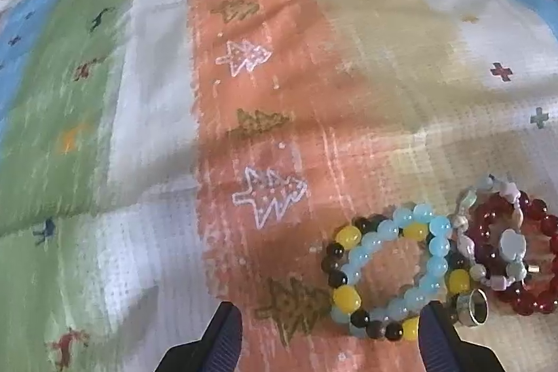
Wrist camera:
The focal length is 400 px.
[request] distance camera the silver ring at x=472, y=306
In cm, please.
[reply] Estimated at 20.6cm.
